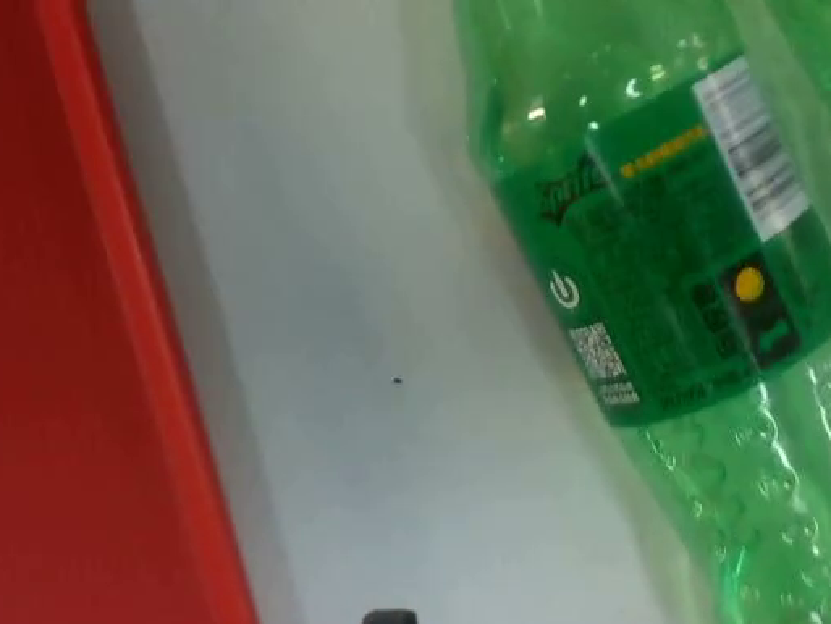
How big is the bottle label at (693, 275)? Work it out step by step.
True size: about 5.7 cm
Edge pixels: (616, 120), (749, 386)
Apparent size = sqrt((749 - 616)^2 + (386 - 120)^2) = 297 px
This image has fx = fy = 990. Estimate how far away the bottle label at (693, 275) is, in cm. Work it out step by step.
Depth = focal length * true size / apparent size = 990 * 5.7 / 297 = 19.0 cm
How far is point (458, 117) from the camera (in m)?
0.237
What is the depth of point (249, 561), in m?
0.235
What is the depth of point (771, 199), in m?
0.193
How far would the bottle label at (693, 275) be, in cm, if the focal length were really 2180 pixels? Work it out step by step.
Depth = focal length * true size / apparent size = 2180 * 5.7 / 297 = 41.8 cm
